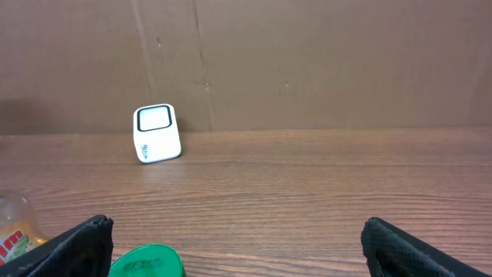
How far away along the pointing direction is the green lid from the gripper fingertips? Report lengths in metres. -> 0.073
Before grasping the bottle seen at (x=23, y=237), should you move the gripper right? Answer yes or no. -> No.
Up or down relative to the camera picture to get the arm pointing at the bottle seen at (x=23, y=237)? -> down
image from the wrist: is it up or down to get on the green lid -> down
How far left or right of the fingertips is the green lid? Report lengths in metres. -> 0.077 left
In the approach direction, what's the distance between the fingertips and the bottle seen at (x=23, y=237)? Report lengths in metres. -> 0.096
